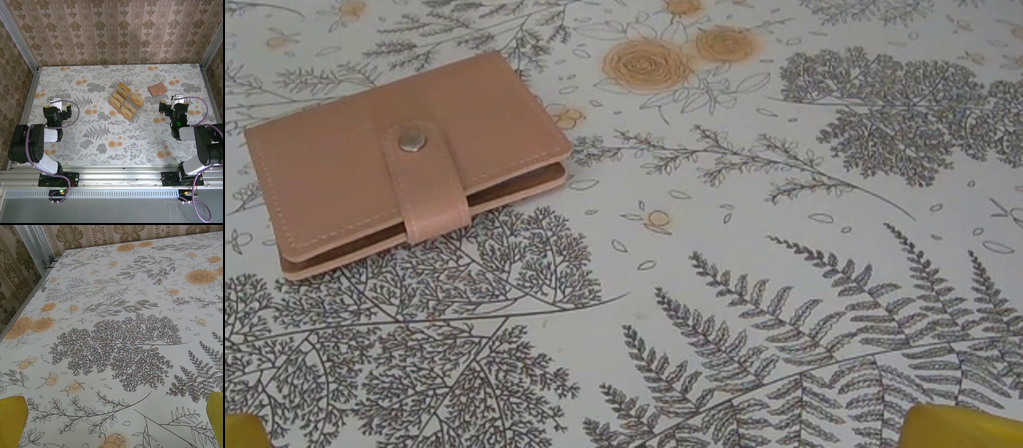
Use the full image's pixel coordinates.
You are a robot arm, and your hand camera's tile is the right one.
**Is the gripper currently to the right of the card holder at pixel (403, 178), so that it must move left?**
Yes

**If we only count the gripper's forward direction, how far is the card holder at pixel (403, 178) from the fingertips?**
12.7 cm

